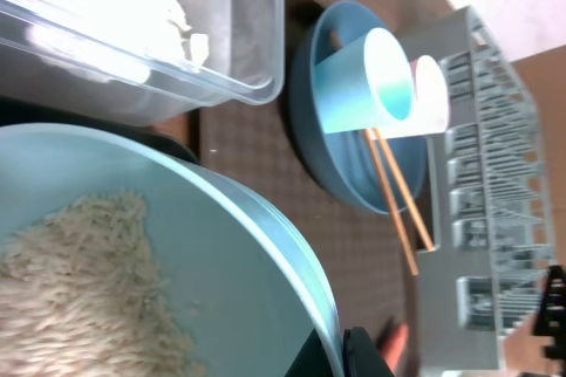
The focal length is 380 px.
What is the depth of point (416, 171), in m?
0.43
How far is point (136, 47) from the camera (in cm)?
13.6
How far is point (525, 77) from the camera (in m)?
1.01
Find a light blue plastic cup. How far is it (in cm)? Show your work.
Position in the image: (363, 87)
Opposite edges: (357, 40), (368, 127)
Size in the image = √((368 - 357)² + (127 - 40)²) = 88 px
Real size ≈ 6.7 cm
Depth = focal length · real size / size in the image = 380 · 6.7 / 88 = 28.9 cm
